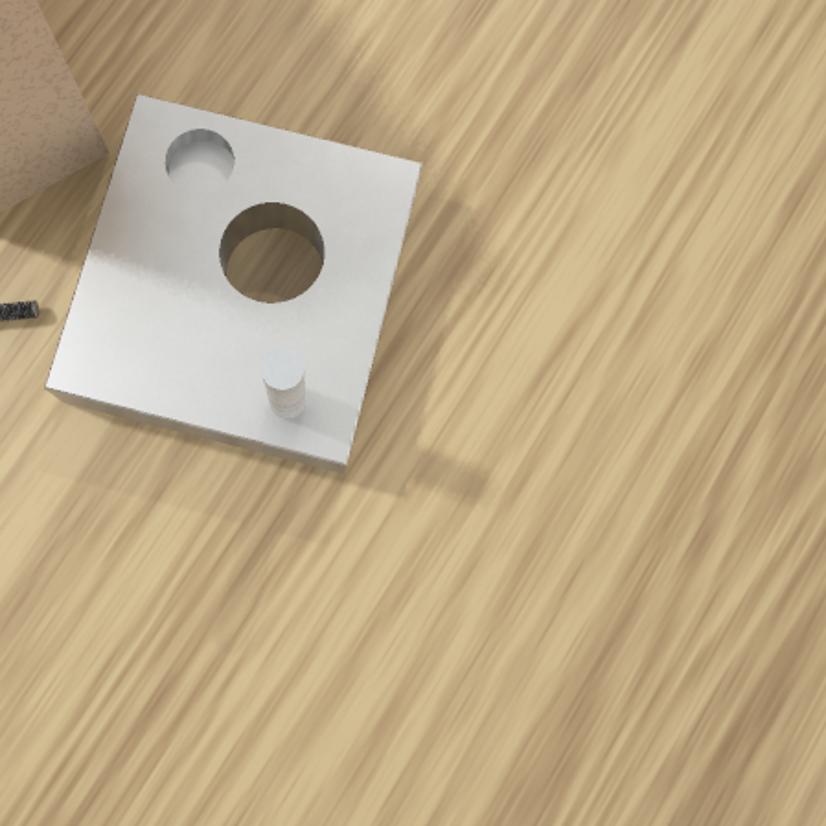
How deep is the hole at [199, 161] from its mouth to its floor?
7mm.
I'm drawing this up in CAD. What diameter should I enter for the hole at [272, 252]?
27mm.
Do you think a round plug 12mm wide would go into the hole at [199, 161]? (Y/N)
Y.
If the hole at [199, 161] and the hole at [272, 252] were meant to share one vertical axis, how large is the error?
31mm.
